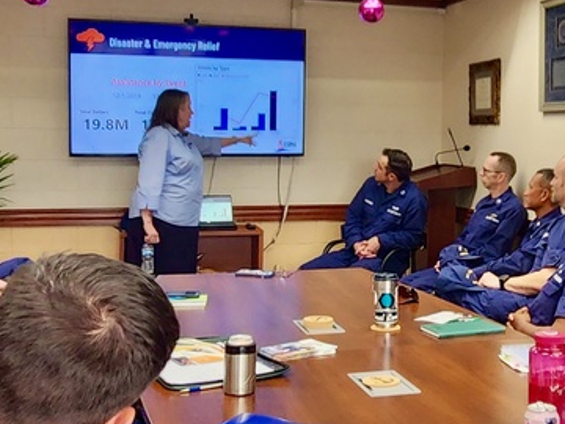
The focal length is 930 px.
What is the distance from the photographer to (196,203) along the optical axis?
20.3ft

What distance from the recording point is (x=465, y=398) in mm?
2173

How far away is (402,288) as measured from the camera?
11.4 feet

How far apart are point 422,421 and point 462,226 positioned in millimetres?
4885

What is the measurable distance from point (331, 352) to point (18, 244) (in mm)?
4687

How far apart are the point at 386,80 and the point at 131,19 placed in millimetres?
1987

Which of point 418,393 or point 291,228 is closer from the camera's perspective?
point 418,393

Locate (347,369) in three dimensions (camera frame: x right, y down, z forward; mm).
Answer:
(178, 420, 2484)

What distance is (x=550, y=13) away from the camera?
18.0ft

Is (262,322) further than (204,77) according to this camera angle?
No

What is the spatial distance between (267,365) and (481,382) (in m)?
0.58

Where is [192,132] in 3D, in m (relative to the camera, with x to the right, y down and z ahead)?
(-0.64, -0.59, 6.98)

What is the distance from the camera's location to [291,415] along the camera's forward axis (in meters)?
2.11

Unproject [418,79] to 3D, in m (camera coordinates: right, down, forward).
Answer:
(1.10, -1.07, 7.40)

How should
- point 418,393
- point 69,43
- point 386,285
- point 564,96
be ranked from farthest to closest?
point 69,43 > point 564,96 > point 386,285 > point 418,393

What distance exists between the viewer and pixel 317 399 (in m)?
2.22

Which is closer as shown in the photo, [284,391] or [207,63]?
[284,391]

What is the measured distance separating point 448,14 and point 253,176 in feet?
6.59

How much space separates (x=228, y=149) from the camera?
276 inches

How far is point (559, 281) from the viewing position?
338 cm

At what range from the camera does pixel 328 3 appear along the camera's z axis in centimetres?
716

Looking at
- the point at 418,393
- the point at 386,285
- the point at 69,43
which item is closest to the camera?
the point at 418,393

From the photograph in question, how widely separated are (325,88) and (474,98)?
1211 mm
